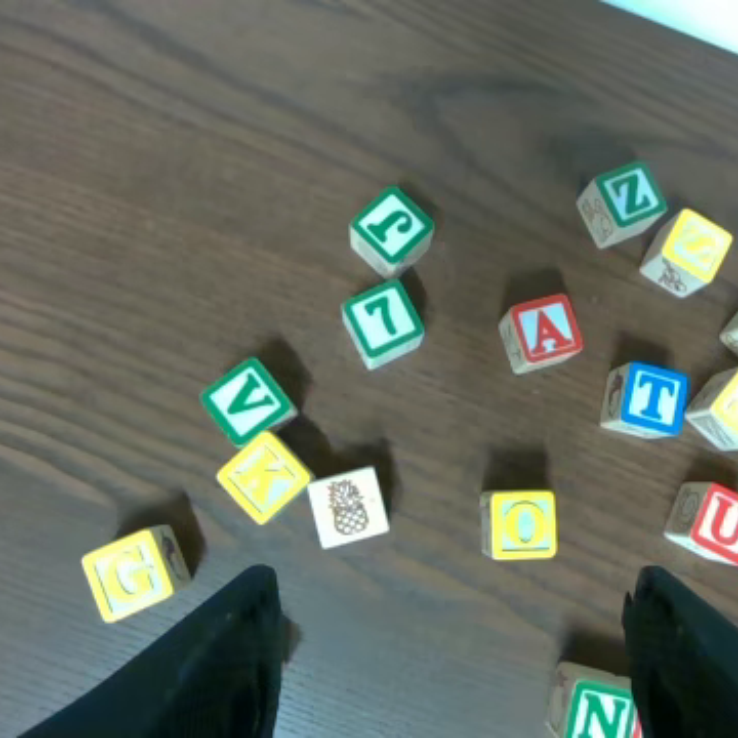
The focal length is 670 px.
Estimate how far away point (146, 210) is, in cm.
33.5
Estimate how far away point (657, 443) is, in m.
0.347
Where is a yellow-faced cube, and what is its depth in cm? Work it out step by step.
Position in the image: (265, 478)
Edges: (240, 451), (288, 503)
Size in pixels = √((288 − 240)² + (503 − 451)²) = 71 px
Real size ≈ 3.1 cm
Depth = focal length × real size ÷ size in pixels = 670 × 3.1 ÷ 71 = 29.3 cm
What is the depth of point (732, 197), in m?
0.377
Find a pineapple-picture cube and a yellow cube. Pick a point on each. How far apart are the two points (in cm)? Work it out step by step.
Pineapple-picture cube: pixel (347, 501), depth ≈ 29.4 cm
Yellow cube: pixel (519, 523), depth ≈ 30.2 cm
Gap in the image plane ≈ 7.8 cm
Depth gap = 30.2 − 29.4 = 0.8 cm
Total distance = √(gap in the image plane² + depth gap²) = √(7.8² + 0.8²) = 7.8 cm
